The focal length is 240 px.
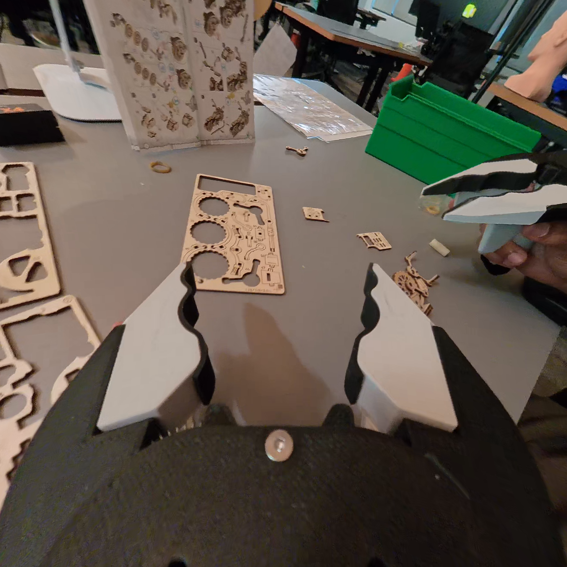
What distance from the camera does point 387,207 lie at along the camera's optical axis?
0.356 metres

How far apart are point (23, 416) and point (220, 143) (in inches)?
13.79

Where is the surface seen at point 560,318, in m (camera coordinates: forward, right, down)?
(0.284, 0.331, 0.042)

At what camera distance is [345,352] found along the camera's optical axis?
196 millimetres

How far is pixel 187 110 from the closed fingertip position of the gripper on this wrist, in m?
0.270

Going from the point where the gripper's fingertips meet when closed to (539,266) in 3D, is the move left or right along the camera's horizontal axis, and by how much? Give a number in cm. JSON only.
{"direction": "right", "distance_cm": 27.0}

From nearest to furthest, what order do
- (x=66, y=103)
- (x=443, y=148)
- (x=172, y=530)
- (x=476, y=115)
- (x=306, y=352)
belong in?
(x=172, y=530)
(x=306, y=352)
(x=66, y=103)
(x=443, y=148)
(x=476, y=115)

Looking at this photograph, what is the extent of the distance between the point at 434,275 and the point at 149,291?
30.3cm

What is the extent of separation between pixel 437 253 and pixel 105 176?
40.2 centimetres

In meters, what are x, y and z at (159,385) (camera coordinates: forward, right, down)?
(0.066, -0.034, 0.028)

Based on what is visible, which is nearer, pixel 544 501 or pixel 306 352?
pixel 544 501

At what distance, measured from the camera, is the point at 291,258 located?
0.244 meters

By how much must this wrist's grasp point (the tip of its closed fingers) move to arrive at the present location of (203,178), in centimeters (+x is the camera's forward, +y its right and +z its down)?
(13.3, -9.6, -11.2)

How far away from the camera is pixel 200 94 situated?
0.297m

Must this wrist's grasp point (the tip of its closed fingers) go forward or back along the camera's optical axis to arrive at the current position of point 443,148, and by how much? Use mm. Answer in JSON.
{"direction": "forward", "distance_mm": 240}

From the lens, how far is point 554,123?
1043 mm

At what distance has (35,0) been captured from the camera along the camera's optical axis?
1.367 meters

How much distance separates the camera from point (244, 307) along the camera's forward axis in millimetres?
198

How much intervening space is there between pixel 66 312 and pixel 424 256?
14.24 inches

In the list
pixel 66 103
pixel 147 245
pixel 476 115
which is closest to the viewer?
pixel 147 245

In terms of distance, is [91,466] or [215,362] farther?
[215,362]

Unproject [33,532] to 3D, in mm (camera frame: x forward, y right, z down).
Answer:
(42, -44, 44)

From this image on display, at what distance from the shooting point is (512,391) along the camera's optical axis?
0.702ft

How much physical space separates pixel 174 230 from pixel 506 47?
1353mm

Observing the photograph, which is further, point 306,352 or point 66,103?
point 66,103

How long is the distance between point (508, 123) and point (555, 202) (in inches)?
18.08

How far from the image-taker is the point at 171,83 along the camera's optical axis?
0.269 m
